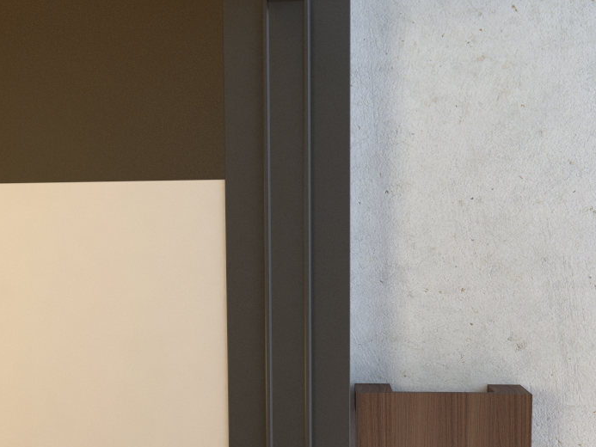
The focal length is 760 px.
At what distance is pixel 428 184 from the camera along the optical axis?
162 cm

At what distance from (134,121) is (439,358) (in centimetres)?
80

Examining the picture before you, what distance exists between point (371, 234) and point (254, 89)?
39 centimetres

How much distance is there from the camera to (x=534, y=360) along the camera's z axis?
1610 mm

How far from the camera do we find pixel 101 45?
5.00 ft

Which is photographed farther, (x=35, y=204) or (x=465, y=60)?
(x=465, y=60)

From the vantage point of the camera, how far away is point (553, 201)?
1.61 m

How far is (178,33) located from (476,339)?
874 millimetres

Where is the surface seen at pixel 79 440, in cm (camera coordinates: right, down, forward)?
(-45, 45, 152)

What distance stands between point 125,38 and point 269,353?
68cm

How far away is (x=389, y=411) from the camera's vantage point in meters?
1.52

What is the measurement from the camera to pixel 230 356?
1499mm

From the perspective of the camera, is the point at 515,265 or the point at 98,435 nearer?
the point at 98,435

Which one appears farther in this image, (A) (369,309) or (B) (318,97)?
(A) (369,309)

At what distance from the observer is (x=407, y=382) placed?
5.32ft

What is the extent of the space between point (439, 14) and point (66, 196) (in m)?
0.85

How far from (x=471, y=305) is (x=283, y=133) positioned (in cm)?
54

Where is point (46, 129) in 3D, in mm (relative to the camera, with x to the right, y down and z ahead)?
(-504, -188, 1527)

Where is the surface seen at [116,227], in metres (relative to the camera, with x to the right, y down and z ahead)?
(-0.37, 0.01, 1.52)

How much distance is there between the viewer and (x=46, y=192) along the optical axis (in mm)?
1526

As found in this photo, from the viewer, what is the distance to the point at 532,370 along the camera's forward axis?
5.28 ft
